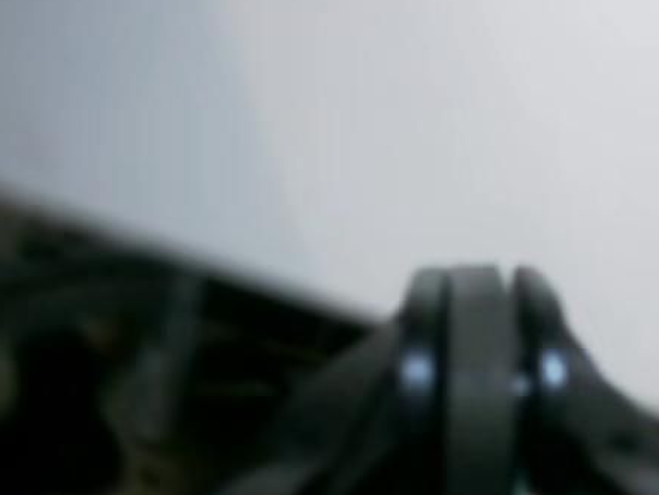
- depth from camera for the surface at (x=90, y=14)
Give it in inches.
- 9.2in.
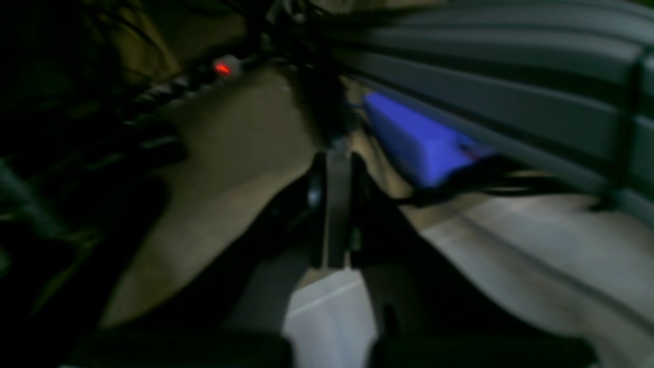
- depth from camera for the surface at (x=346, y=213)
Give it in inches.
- 3.9in.
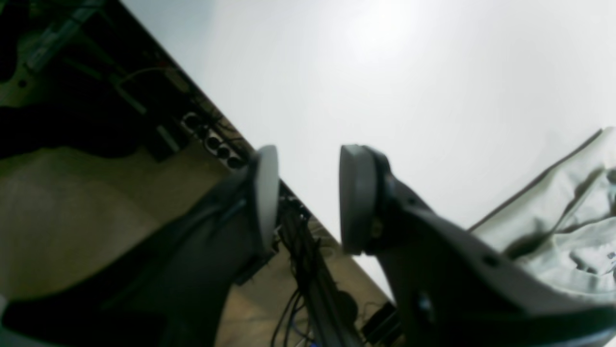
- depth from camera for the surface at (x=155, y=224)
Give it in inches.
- 34.7in.
